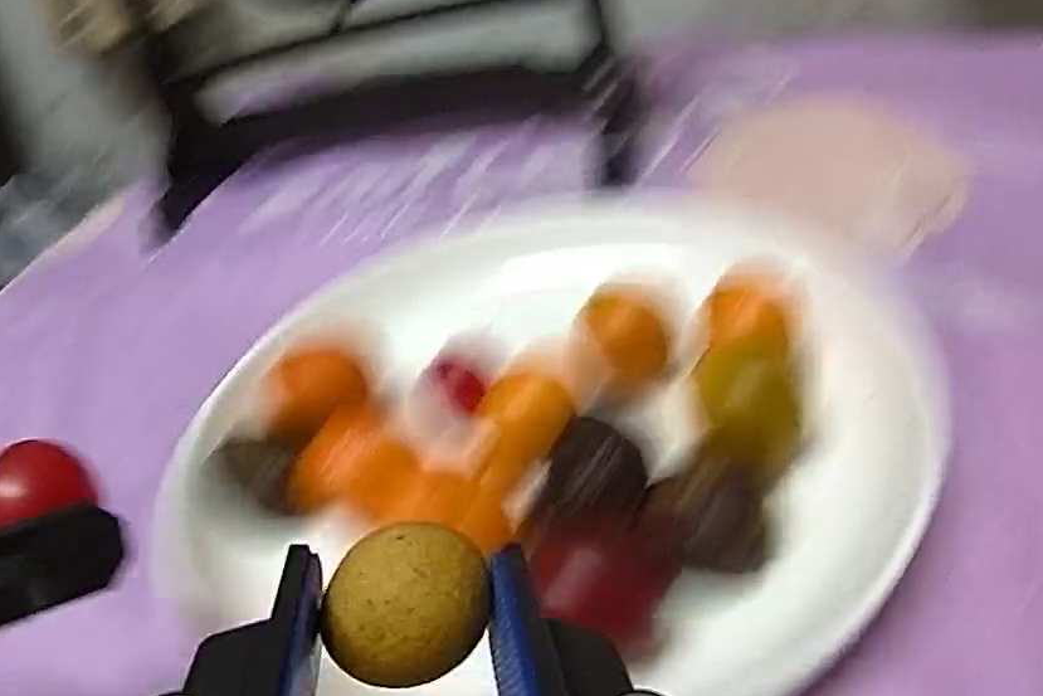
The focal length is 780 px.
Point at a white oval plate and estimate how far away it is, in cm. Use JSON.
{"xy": [862, 559], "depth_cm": 16.8}
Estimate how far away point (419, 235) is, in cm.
40.8
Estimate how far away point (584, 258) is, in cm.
32.5
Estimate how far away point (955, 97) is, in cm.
35.1
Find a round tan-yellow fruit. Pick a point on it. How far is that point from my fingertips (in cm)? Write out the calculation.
Where the fingertips would meet: at (417, 586), depth: about 12.9 cm
Round tan-yellow fruit: at (405, 606), depth: about 10.7 cm
Ahead = object depth - fingertip depth = 10.7 - 12.9 = -2.2 cm
Right of the fingertips: about -0.2 cm
Down from the fingertips: about -0.3 cm
Distance = sqrt(ahead^2 + right^2 + down^2) = sqrt((-2.2)^2 + (-0.2)^2 + (-0.3)^2) = 2.2 cm
